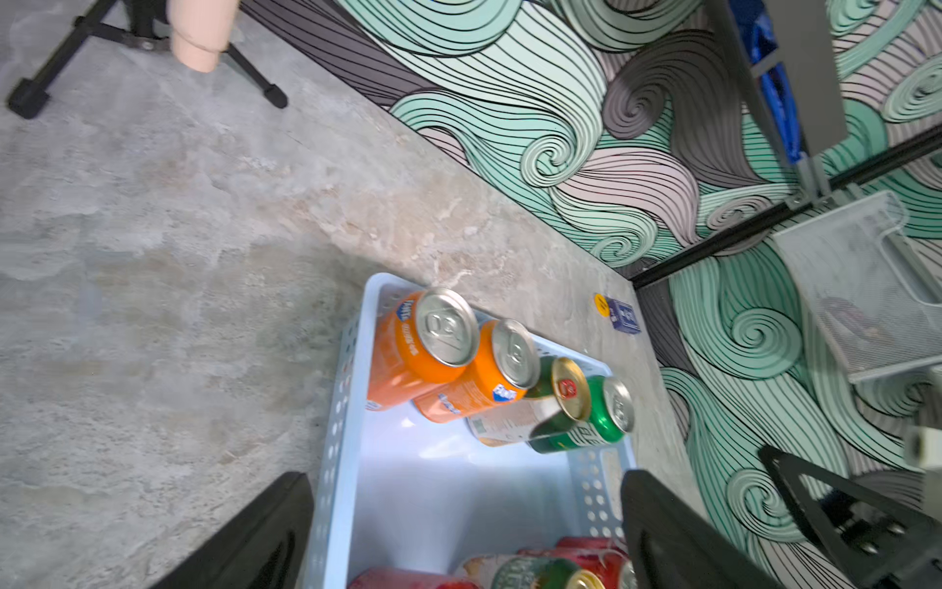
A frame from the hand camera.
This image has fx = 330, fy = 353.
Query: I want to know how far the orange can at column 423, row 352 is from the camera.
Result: Around 20.9 centimetres.
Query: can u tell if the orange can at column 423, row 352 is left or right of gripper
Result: Left.
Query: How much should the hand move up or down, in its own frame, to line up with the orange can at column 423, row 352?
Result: 3.4 centimetres down.
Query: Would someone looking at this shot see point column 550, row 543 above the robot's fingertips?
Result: No.
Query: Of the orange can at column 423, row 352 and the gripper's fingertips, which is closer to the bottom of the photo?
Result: The gripper's fingertips.
